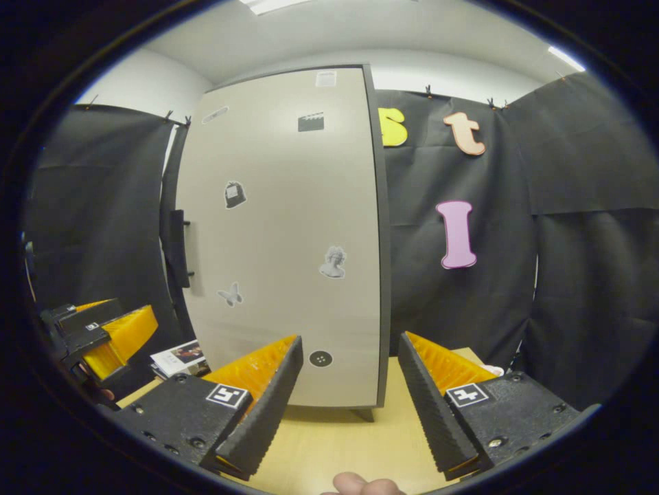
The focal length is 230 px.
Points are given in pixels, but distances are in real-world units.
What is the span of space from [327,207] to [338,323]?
0.177 metres

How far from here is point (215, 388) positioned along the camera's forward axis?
0.070 metres

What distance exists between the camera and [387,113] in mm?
674

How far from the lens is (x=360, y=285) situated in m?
0.280

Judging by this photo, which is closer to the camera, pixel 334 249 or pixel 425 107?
pixel 334 249

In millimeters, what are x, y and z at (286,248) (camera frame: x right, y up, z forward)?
(-57, -1, 291)

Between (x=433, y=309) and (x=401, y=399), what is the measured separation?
38.2 cm

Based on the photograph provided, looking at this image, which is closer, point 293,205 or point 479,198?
point 293,205

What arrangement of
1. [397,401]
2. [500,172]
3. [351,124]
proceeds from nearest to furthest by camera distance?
[351,124], [397,401], [500,172]

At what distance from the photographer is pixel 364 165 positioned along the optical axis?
26.9 centimetres

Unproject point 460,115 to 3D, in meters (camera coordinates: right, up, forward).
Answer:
(0.502, 0.601, 0.616)

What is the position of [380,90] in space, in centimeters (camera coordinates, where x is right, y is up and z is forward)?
(18.7, 72.3, 66.6)

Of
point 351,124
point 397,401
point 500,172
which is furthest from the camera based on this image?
point 500,172

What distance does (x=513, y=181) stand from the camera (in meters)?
0.603

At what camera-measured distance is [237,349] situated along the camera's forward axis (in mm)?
320

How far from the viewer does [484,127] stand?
600 mm

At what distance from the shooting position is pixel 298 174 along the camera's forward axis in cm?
28.2

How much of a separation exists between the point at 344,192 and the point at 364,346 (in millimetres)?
242

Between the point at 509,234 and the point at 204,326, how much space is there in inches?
37.77

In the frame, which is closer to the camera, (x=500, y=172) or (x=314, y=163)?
(x=314, y=163)

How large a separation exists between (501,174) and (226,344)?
101.2cm

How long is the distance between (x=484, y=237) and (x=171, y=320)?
152.4 centimetres

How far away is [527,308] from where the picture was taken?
61.9 cm
